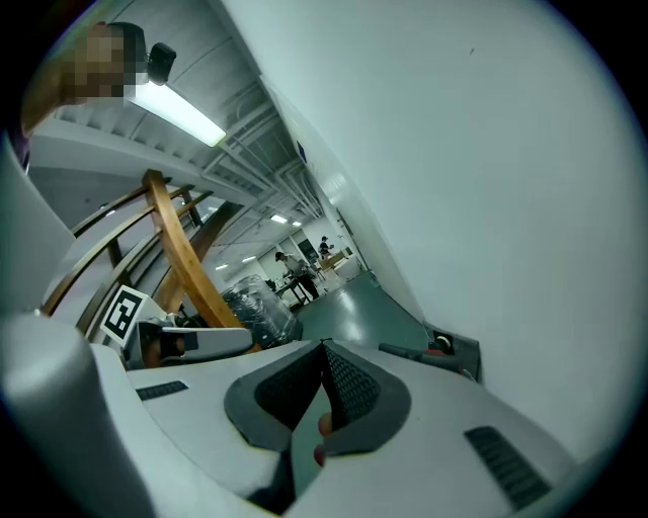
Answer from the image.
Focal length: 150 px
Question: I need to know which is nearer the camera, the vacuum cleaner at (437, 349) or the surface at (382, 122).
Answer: The surface at (382, 122).

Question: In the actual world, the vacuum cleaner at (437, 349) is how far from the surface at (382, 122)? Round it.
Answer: 71 centimeters.

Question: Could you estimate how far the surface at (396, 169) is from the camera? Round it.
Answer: 35 centimeters.

